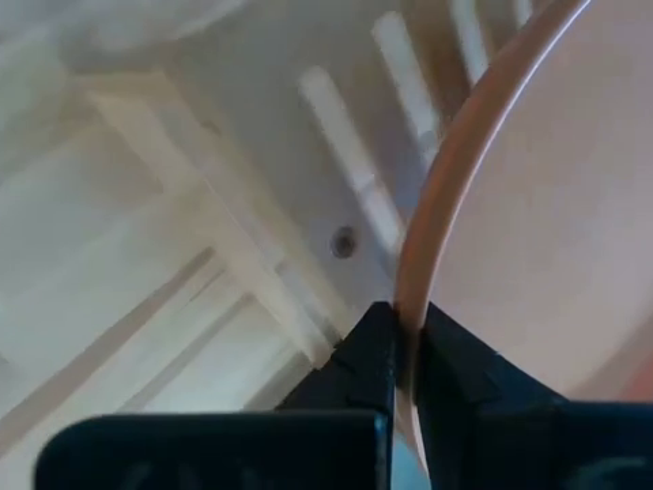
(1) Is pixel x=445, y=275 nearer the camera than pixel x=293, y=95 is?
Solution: yep
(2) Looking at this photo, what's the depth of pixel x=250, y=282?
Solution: 0.301 meters from the camera.
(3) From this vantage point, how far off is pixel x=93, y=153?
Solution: 0.229 meters or so.
